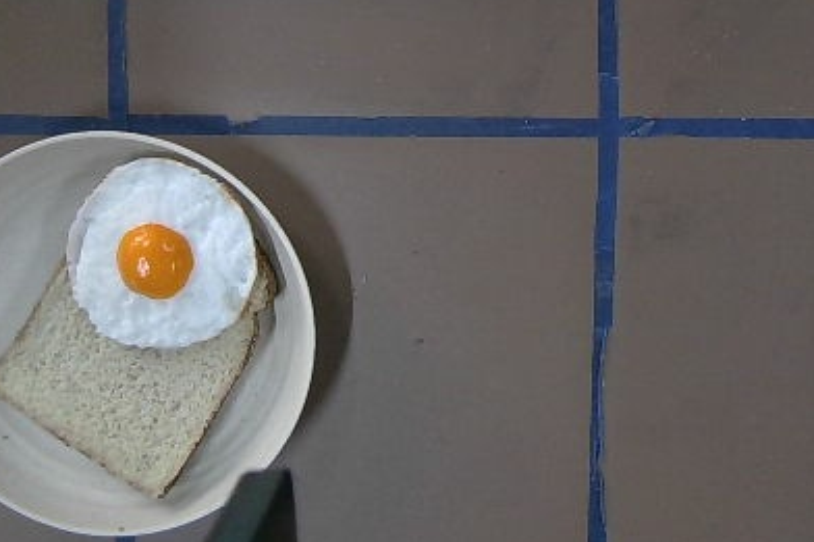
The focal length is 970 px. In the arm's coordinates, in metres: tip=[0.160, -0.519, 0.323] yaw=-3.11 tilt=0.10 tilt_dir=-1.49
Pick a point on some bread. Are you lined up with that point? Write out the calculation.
Bread: pixel (136, 408)
Where the gripper would land: (541, 246)
Offset right in the picture ~ -0.200 m
Offset up in the picture ~ -0.074 m
Picture right, in the arm's axes = (cos(yaw), sin(yaw)) = (cos(-3.11), sin(-3.11)) = (-1.000, -0.032)
Picture up, in the arm's axes = (-sin(yaw), cos(yaw)) = (0.032, -1.000)
Move = offset right * picture right + offset up * picture up = -0.200 * (-1.000, -0.032) + (-0.074) * (0.032, -1.000) = (0.198, 0.080) m
New position = tip + move = (0.160, -0.519) + (0.198, 0.080) = (0.358, -0.439) m
Length of the move = sqrt(0.198**2 + 0.080**2) = 0.214 m
Lined up (within 0.02 m)? 0.214 >= 0.02, so no
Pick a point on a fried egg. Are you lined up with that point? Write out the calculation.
Fried egg: pixel (163, 252)
Where the gripper would land: (541, 246)
Offset right in the picture ~ -0.178 m
Offset up in the picture ~ 0.005 m
Picture right, in the arm's axes = (cos(yaw), sin(yaw)) = (cos(-3.11), sin(-3.11)) = (-1.000, -0.032)
Picture up, in the arm's axes = (-sin(yaw), cos(yaw)) = (0.032, -1.000)
Move = offset right * picture right + offset up * picture up = -0.178 * (-1.000, -0.032) + 0.005 * (0.032, -1.000) = (0.178, 0.001) m
New position = tip + move = (0.160, -0.519) + (0.178, 0.001) = (0.338, -0.518) m
Length of the move = sqrt(0.178**2 + 0.001**2) = 0.178 m
Lined up (within 0.02 m)? 0.178 >= 0.02, so no
